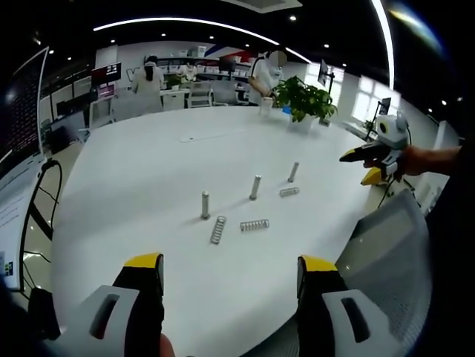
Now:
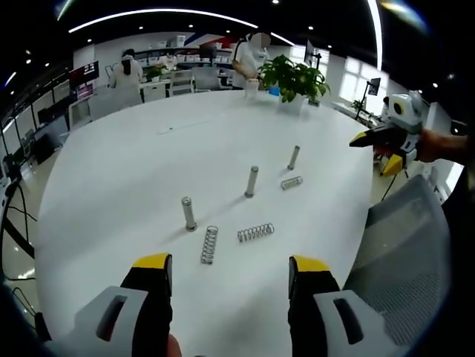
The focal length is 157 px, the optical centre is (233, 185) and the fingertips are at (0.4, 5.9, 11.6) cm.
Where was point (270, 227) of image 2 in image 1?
[266, 223]
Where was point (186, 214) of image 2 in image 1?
[203, 205]
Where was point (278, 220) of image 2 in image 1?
[274, 219]
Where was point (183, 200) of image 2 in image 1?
[203, 192]
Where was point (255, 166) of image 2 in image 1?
[259, 176]
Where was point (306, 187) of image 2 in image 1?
[302, 197]
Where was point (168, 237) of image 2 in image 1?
[184, 223]
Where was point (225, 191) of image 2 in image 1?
[233, 192]
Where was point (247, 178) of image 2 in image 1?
[252, 185]
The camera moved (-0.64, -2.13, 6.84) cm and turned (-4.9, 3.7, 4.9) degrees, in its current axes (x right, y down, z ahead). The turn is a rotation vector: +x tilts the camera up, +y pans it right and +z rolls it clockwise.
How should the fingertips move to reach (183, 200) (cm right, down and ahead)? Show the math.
Same point in image 1: (203, 192)
Lens distortion: small
With the camera's turn undone = (203, 192) rotated by (4.9, -3.7, -4.9) degrees = (193, 182)
Shift in y = 182 − 200 = -18 px
Pixels from centre = 182 − 185 = -3 px
Depth = (focal length × move down − pixels from centre × move ahead) ÷ shift = (157 × (-2.13) − (-3) × 6.84) ÷ (-18) = (-334.41 − (-20.52)) ÷ (-18) = -313.89 ÷ (-18) = 17.4 cm
Right of the camera ≈ -5.7 cm
Down from the camera ≈ 1.7 cm
From the fingertips = (right, down, depth) − fingertips = (-5.7, 1.7, 17.4) − (0.4, 5.9, 11.6) = (-6.1, -4.2, 5.8) cm
Between the fingers? no
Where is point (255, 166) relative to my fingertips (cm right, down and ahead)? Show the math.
Same point in image 1: (259, 176)
Lens distortion: small
With the camera's turn undone = (259, 176) rotated by (4.9, -3.7, -4.9) degrees = (247, 161)
Shift in x = 247 − 255 = -8 px, too small to triangulate
Depth by eye ≈ 23.8 cm
Right of the camera = (x − centre x) × depth ÷ focal length = (255 − 233) × 23.8 ÷ 157 = 3.3 cm
Down from the camera = (y − centre y) × depth ÷ focal length = (166 − 185) × 23.8 ÷ 157 = -2.9 cm
From the fingertips = (right, down, depth) − fingertips = (3.3, -2.9, 23.8) − (0.4, 5.9, 11.6) = (2.9, -8.8, 12.2) cm
Between the fingers? no
